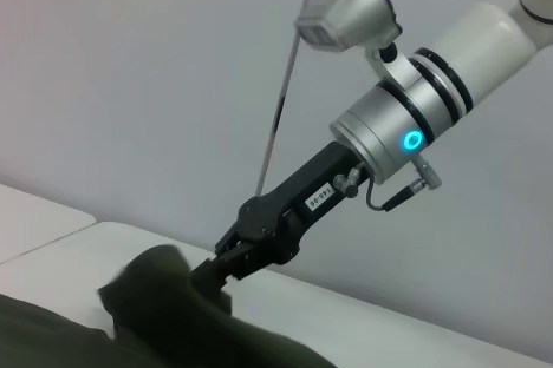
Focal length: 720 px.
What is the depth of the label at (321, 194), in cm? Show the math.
Real span: about 2.2 cm
Edge pixels: (308, 205), (331, 187)
Span in pixels = sqrt((331 - 308)^2 + (205 - 187)^2) = 29 px
Depth = focal length * real span / span in pixels = 720 * 2.2 / 29 = 54.6 cm
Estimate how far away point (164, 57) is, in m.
0.837
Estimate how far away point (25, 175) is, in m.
0.918
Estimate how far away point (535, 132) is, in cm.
76.0
